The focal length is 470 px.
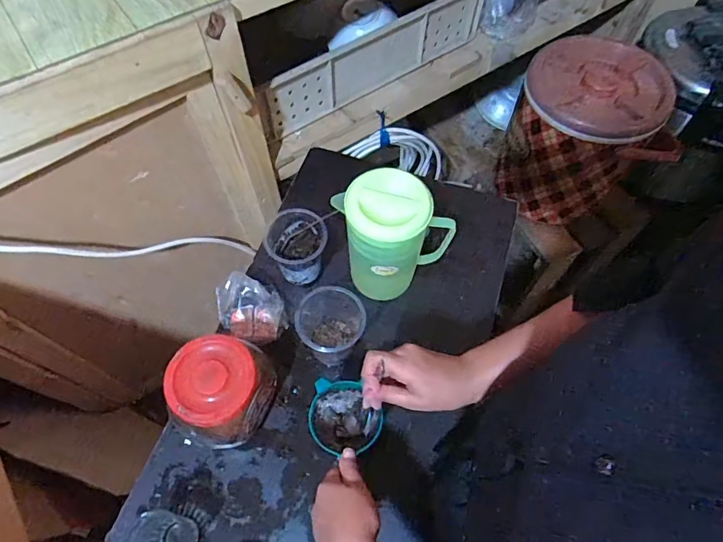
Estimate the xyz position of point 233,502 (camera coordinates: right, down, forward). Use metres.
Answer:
(-0.166, 0.300, 0.609)

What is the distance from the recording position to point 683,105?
39.74 inches

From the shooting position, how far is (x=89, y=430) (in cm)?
103.5

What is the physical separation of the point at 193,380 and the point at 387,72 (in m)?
0.730

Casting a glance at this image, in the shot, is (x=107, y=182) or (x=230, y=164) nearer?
(x=107, y=182)

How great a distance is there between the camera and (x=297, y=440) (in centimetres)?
64.6

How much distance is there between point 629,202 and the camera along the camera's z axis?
118.1 cm

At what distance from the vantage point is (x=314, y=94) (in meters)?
0.910

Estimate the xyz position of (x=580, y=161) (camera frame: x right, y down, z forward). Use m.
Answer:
(0.436, -0.218, 0.940)

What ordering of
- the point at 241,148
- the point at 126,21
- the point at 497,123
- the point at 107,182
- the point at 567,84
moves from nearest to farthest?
the point at 126,21 → the point at 107,182 → the point at 241,148 → the point at 567,84 → the point at 497,123

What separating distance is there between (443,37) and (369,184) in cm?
57.4

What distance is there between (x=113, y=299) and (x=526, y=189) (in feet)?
2.972

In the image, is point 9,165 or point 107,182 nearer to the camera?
point 9,165

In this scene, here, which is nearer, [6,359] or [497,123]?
[6,359]

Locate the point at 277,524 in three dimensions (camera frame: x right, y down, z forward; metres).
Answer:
(-0.107, 0.323, 0.600)

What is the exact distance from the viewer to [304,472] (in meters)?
0.627

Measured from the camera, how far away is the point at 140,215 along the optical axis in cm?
83.6

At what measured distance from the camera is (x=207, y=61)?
2.160 ft

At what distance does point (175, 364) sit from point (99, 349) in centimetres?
58.1

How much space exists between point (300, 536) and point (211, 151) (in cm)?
61.7

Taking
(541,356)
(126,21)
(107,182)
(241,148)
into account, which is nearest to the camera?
(541,356)

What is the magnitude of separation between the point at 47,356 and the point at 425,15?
996 mm

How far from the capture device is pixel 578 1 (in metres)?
1.141
